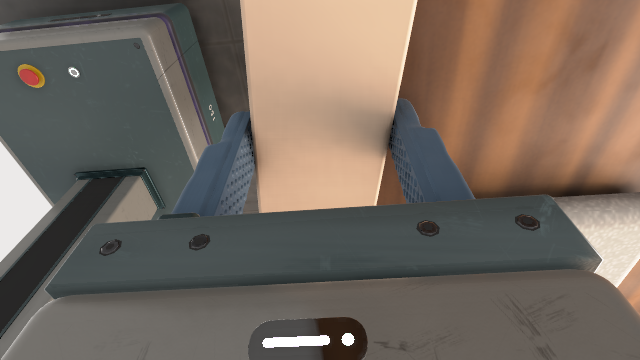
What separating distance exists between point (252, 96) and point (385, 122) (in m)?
0.055

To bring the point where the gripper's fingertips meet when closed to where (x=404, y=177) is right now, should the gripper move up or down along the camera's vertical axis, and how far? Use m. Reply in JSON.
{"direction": "down", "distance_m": 0.027}

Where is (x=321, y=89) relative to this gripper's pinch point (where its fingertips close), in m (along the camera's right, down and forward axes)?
(0.000, -0.008, -0.032)

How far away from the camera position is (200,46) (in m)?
0.875

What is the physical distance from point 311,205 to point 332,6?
0.090 meters

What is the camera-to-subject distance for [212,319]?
58mm

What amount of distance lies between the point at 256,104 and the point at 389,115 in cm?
5.4

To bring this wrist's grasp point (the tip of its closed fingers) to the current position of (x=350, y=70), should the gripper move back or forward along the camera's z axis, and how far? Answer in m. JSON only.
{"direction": "back", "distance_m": 0.037}

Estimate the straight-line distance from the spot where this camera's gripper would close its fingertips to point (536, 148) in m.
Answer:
0.120

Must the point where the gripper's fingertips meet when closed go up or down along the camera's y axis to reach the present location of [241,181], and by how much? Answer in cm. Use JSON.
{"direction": "down", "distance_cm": 2.8}

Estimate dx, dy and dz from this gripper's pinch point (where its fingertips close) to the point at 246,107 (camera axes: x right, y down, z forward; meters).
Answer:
(-0.218, -0.188, 0.820)

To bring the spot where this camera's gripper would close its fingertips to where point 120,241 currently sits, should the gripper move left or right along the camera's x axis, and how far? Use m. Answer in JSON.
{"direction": "left", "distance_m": 0.047}

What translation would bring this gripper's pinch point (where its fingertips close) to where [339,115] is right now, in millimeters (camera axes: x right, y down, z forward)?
(8, 1, -25)

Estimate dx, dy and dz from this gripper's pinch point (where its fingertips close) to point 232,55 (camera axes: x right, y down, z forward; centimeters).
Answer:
(-23.5, -30.7, 72.7)

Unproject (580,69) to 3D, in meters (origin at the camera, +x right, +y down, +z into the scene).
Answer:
(0.121, -0.051, 0.154)

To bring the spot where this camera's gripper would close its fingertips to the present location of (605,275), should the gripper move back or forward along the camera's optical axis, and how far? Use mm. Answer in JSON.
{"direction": "forward", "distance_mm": 47}

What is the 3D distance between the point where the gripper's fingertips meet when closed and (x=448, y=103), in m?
0.064

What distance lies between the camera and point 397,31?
0.116m

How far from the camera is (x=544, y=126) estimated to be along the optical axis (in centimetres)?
17.2

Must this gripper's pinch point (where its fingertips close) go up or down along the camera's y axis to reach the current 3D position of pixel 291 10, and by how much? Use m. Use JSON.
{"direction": "up", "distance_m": 0.030}
